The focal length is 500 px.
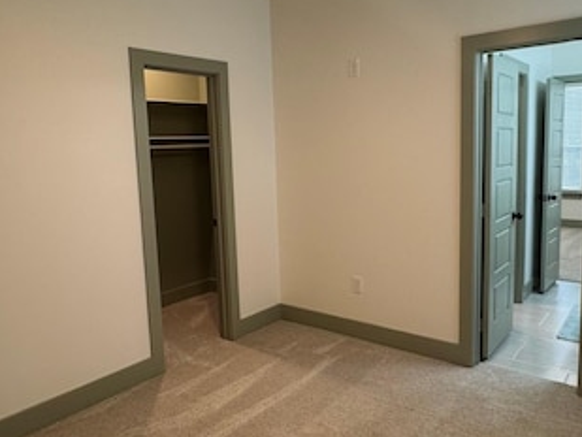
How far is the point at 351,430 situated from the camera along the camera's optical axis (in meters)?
2.70

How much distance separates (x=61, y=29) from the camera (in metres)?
2.82

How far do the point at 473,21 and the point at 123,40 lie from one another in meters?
2.17

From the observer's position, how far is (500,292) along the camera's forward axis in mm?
3644

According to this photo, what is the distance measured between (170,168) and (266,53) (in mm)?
1633

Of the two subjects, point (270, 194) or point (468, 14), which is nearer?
point (468, 14)

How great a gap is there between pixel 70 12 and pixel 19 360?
194 centimetres

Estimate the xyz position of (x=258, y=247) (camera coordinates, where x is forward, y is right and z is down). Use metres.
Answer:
(4.17, -0.25, 0.24)

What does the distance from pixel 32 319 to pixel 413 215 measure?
2445 millimetres

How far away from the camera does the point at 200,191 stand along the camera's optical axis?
5.28 metres

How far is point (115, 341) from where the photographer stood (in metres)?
3.23

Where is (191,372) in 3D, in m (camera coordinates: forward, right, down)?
(3.48, -0.67, 1.04)

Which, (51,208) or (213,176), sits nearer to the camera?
(51,208)

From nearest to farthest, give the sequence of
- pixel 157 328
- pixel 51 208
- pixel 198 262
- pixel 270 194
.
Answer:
pixel 51 208 → pixel 157 328 → pixel 270 194 → pixel 198 262

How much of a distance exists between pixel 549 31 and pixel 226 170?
7.62 ft

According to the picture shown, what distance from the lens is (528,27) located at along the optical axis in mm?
2820

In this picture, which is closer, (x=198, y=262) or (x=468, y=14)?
(x=468, y=14)

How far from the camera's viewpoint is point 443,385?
3.14 m

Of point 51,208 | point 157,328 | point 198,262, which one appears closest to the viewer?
point 51,208

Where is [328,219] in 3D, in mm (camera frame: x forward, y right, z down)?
(3970, 310, 3)

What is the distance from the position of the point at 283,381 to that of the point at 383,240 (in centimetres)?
122

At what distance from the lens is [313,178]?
4.00 metres

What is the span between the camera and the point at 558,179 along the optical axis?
5.02 meters
